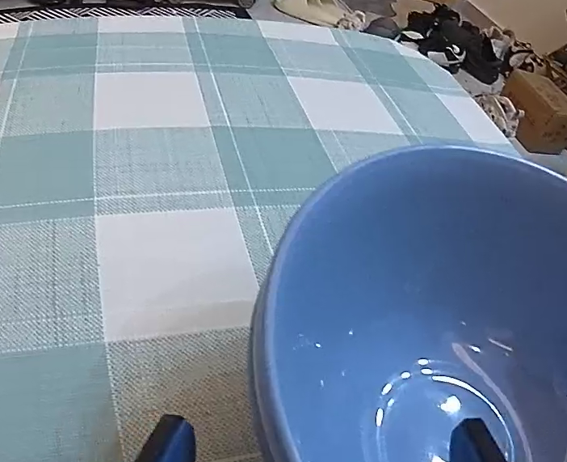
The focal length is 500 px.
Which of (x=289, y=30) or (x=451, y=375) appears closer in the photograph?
(x=451, y=375)

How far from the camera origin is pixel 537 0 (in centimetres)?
210.2

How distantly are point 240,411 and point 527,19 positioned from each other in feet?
8.651

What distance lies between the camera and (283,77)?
43.6 centimetres

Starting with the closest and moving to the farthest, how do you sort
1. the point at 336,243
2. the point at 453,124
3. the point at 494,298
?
the point at 336,243
the point at 494,298
the point at 453,124

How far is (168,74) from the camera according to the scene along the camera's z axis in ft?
1.308

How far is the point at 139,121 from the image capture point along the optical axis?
342 mm

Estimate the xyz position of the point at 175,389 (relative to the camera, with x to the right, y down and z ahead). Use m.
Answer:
(-0.048, 0.068, 0.207)

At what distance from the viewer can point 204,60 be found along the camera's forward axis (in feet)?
1.414

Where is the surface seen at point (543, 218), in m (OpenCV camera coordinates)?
(0.100, -0.007, 0.173)

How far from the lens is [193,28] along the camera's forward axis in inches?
18.84

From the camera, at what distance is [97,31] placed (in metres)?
0.436

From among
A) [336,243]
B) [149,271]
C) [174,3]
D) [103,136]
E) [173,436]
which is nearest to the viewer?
[173,436]

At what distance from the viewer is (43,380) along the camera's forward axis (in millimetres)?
195

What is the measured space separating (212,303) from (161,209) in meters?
0.073

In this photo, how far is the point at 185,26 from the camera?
1.571ft

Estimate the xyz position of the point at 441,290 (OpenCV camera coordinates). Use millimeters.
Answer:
(61, 23, 185)

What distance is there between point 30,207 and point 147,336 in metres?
0.114

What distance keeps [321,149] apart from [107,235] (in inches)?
6.83

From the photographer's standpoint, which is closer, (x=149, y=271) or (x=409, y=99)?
(x=149, y=271)

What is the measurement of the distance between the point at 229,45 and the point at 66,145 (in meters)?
0.218

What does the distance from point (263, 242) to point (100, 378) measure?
0.398 feet

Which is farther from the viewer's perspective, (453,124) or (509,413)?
(453,124)
